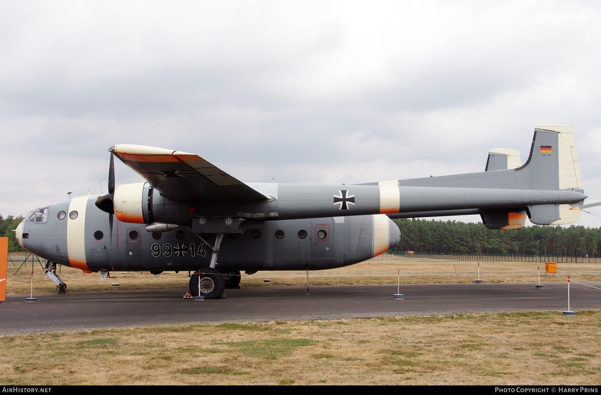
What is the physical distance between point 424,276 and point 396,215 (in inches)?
467

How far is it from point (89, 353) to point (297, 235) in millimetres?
10833

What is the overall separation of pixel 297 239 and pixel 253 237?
1.80 m

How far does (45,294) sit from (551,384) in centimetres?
1927

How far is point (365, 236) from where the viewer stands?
1870 centimetres

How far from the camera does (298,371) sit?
6965 mm

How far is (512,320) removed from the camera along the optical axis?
38.3 ft

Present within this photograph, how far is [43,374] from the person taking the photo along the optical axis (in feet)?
22.3

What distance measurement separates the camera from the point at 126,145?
11883 millimetres

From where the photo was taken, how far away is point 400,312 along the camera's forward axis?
1305cm

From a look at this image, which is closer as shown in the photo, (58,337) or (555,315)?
(58,337)

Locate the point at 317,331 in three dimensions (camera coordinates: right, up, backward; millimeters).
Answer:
(391, -3062, -10180)

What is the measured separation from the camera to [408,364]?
7328 mm

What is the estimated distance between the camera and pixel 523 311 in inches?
518

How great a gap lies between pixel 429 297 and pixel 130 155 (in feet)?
38.0

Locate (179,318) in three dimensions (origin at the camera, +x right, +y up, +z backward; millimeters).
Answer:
(-3279, -3279, -12078)

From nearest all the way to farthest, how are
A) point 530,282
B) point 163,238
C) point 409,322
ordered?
point 409,322 → point 163,238 → point 530,282

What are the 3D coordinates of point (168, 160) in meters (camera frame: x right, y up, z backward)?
(-3.65, 1.02, -12.31)

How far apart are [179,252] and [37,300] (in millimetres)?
5345

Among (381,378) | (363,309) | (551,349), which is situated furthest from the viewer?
(363,309)

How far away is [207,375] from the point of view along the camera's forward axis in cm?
676

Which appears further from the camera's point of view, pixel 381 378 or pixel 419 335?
pixel 419 335

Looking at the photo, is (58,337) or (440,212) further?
(440,212)
